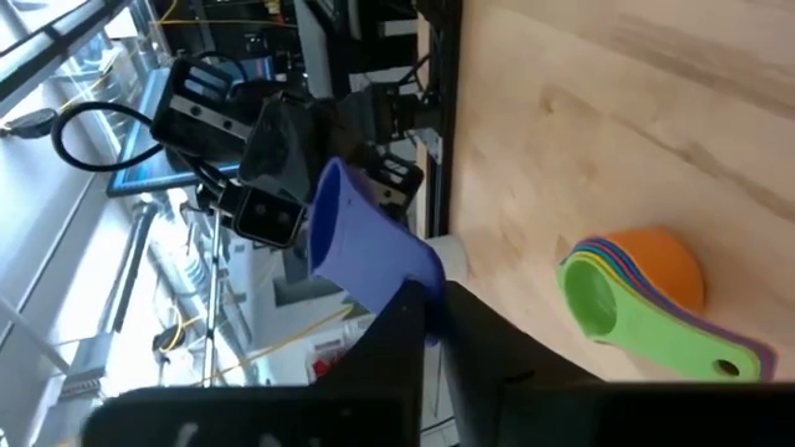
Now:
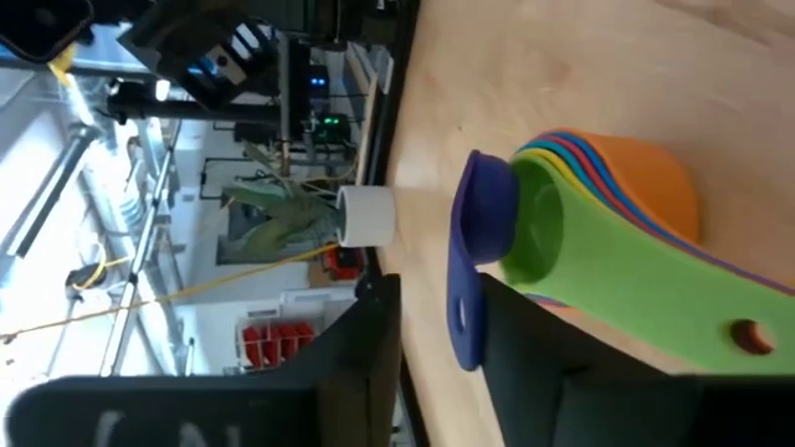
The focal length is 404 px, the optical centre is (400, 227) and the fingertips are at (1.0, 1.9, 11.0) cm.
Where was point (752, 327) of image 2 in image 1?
[732, 365]
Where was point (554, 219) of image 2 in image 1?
[609, 297]
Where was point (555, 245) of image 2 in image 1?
[614, 313]
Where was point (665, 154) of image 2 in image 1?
[673, 241]
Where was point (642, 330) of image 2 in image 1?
[675, 365]
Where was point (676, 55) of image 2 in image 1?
[668, 174]
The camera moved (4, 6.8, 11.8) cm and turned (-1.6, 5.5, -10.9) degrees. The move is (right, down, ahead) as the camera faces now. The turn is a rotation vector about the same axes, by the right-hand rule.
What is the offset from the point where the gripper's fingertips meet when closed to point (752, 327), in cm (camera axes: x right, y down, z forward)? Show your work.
Same point in image 1: (732, 365)
Lens distortion: small
With the camera's turn undone = (732, 365) rotated by (1.6, -5.5, 10.9) degrees = (641, 396)
Shift in x = 641 − 752 = -111 px
Pixels from centre = 641 − 400 = 241 px
Depth = (focal length × move right − pixels from centre × move ahead) ÷ shift = (404 × 4 − 241 × 11.8) ÷ (-111) = (1616 − 2843.8) ÷ (-111) = -1227.8 ÷ (-111) = 11.1 cm
Right of the camera = (x − centre x) × depth ÷ focal length = (752 − 400) × 11.1 ÷ 404 = 9.7 cm
Down from the camera = (y − centre y) × depth ÷ focal length = (327 − 227) × 11.1 ÷ 404 = 2.7 cm
Offset = (right, down, depth) − fingertips = (9.7, 2.7, 11.1) − (1.0, 1.9, 11.0) = (8.7, 0.8, 0.1) cm
Would closing now pinch that exact spot? no
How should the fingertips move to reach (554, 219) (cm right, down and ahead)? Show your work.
Same point in image 1: (609, 297)
Lens distortion: small
With the camera's turn undone = (609, 297) rotated by (1.6, -5.5, 10.9) degrees = (546, 316)
Shift in y = 316 − 219 = 97 px
Pixels from centre = 316 − 227 = 89 px
Depth = (focal length × move down − pixels from centre × move ahead) ÷ shift = (404 × 6.8 − 89 × 11.8) ÷ 97 = (2747.2 − 1050.2) ÷ 97 = 1697 ÷ 97 = 17.5 cm
Right of the camera = (x − centre x) × depth ÷ focal length = (554 − 400) × 17.5 ÷ 404 = 6.7 cm
Down from the camera = (y − centre y) × depth ÷ focal length = (219 − 227) × 17.5 ÷ 404 = -0.3 cm
Offset = (right, down, depth) − fingertips = (6.7, -0.3, 17.5) − (1.0, 1.9, 11.0) = (5.7, -2.2, 6.5) cm
Would closing now pinch that exact spot? no
